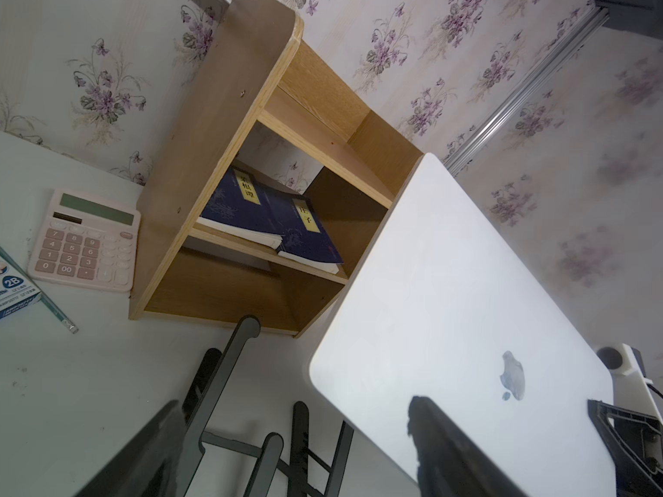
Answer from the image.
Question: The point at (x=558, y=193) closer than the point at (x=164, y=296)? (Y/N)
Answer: N

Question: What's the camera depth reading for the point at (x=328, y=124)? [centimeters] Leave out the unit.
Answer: 59

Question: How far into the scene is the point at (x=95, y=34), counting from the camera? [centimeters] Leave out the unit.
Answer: 45

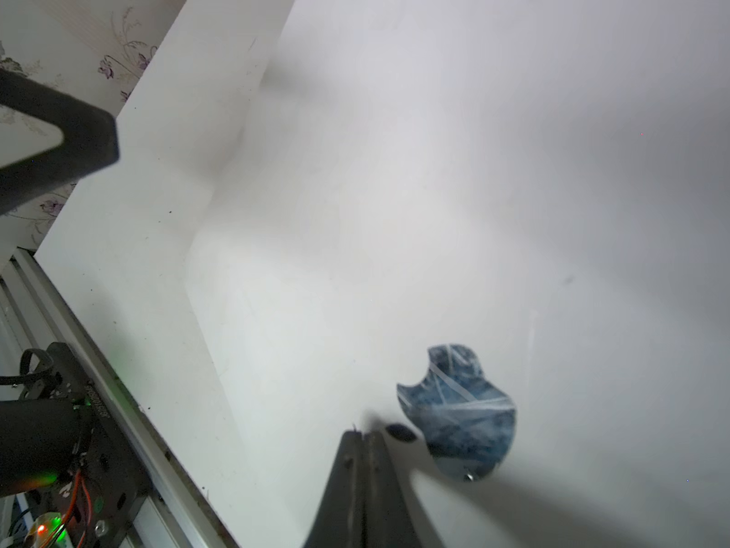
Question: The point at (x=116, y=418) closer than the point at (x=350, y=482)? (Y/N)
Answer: N

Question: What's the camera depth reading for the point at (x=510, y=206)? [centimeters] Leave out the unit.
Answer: 9

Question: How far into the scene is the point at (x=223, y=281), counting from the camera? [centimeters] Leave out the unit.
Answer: 14

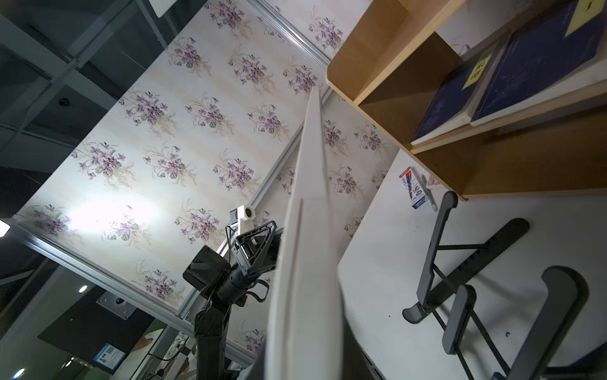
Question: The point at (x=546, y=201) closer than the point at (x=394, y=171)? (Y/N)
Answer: Y

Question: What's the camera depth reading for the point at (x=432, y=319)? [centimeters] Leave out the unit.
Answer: 38

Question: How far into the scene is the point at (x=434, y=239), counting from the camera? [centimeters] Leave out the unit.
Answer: 37

